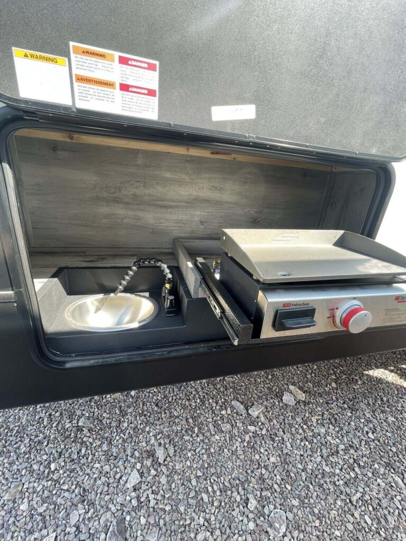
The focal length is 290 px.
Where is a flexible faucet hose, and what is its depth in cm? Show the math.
Position in the image: (135, 268)
Endpoints: (117, 286), (167, 266)
Span in pixels = sqrt((167 - 117)^2 + (286 - 266)^2) = 54 px
Actual span: about 19.1 cm
Distance = focal length * actual span / span in pixels = 290 * 19.1 / 54 = 102.6 cm
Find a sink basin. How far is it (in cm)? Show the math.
Position in the image: (111, 311)
Endpoints: (64, 315), (158, 308)
Span in pixels = sqrt((158 - 64)^2 + (315 - 308)^2) = 94 px
Actual span: about 34.6 cm
Distance = focal length * actual span / span in pixels = 290 * 34.6 / 94 = 106.7 cm
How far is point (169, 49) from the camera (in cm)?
57.5
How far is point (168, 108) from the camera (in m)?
0.614
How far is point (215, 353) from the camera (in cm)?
90.0
